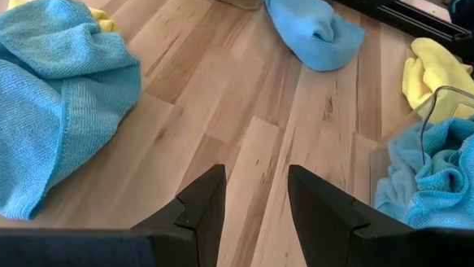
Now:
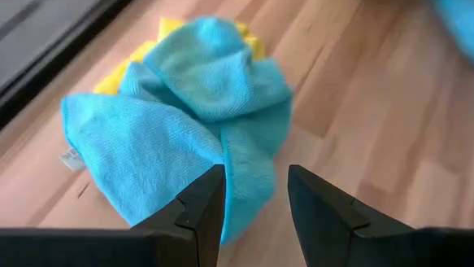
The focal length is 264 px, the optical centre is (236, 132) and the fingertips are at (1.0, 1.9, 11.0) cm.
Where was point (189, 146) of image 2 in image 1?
[25, 97]
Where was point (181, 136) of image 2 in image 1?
[16, 87]
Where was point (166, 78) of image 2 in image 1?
[3, 40]
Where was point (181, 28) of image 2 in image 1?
[27, 4]
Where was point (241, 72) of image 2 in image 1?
[82, 37]
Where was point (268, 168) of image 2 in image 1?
[109, 116]
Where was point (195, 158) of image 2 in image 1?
[32, 109]
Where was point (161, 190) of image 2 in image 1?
out of view
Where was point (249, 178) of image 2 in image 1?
[85, 120]
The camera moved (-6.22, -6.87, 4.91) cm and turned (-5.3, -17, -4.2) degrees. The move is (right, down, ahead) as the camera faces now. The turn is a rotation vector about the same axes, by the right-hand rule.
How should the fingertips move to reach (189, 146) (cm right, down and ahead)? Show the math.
Match in image 1: (25, 97)
Lens distortion: small
Without the rotation = (25, 97) rotated by (5.3, 17, 4.2) degrees = (132, 69)
Parallax in y = 69 − 146 = -77 px
Pixels from centre = 69 − 132 = -63 px
Depth = (focal length × move down − pixels from centre × move ahead) ÷ parallax = (264 × (-6.87) − (-63) × 4.91) ÷ (-77) = (-1813.68 − (-309.33)) ÷ (-77) = -1504.35 ÷ (-77) = 19.5 cm
Right of the camera = (x − centre x) × depth ÷ focal length = (189 − 236) × 19.5 ÷ 264 = -3.5 cm
Down from the camera = (y − centre y) × depth ÷ focal length = (146 − 132) × 19.5 ÷ 264 = 1.0 cm
From the fingertips = (right, down, depth) − fingertips = (-3.5, 1.0, 19.5) − (1.0, 1.9, 11.0) = (-4.5, -0.9, 8.5) cm
If I closed now, would that point be between the fingertips? no
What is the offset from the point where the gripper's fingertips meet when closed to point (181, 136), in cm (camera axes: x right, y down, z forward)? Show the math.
Match in image 1: (16, 87)
Lens distortion: small
Without the rotation = (16, 87) rotated by (5.3, 17, 4.2) degrees = (126, 60)
Parallax in y = 60 − 136 = -76 px
Pixels from centre = 60 − 132 = -72 px
Depth = (focal length × move down − pixels from centre × move ahead) ÷ parallax = (264 × (-6.87) − (-72) × 4.91) ÷ (-76) = (-1813.68 − (-353.52)) ÷ (-76) = -1460.16 ÷ (-76) = 19.2 cm
Right of the camera = (x − centre x) × depth ÷ focal length = (181 − 236) × 19.2 ÷ 264 = -4.0 cm
Down from the camera = (y − centre y) × depth ÷ focal length = (136 − 132) × 19.2 ÷ 264 = 0.3 cm
From the fingertips = (right, down, depth) − fingertips = (-4.0, 0.3, 19.2) − (1.0, 1.9, 11.0) = (-5.0, -1.6, 8.2) cm
If I closed now, would that point be between the fingertips? no
